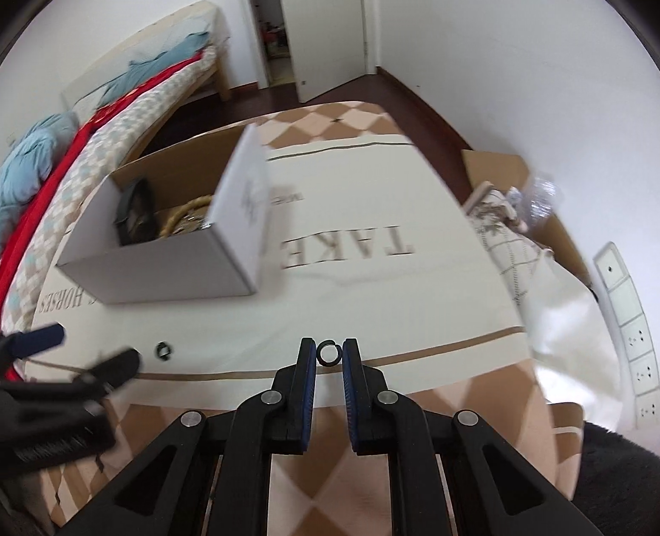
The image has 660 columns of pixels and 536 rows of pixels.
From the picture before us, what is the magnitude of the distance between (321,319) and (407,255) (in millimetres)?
78

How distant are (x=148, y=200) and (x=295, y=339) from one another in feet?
0.678

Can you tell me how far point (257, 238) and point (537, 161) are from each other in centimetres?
80.1

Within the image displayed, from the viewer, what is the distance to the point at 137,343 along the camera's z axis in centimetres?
16.1

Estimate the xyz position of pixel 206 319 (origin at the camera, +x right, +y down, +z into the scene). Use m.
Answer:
(-0.088, 0.036, 0.169)

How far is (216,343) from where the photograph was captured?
0.159 meters

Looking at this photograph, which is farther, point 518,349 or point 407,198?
point 407,198

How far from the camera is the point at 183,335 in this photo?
16.4 cm

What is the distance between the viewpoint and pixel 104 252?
12.2 cm

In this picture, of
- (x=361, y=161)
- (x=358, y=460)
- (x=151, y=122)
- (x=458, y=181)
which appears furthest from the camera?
(x=458, y=181)

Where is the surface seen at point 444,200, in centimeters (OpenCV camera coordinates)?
(10.3, -6.2, 21.5)

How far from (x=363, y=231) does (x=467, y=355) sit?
0.117 m

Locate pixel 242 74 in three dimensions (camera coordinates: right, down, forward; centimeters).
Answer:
(-67.7, -152.7, 155.3)

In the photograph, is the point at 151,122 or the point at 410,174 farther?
the point at 151,122

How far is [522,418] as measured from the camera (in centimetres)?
11.1

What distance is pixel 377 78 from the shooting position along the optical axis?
5.293 feet

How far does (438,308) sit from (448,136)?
1177mm

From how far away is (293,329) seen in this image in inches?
6.34

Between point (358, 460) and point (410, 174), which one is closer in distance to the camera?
point (358, 460)

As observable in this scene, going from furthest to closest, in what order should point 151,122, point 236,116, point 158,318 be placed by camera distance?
point 236,116
point 151,122
point 158,318

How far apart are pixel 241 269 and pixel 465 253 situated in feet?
0.528

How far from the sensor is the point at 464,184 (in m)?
0.875

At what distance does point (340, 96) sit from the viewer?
1401 millimetres
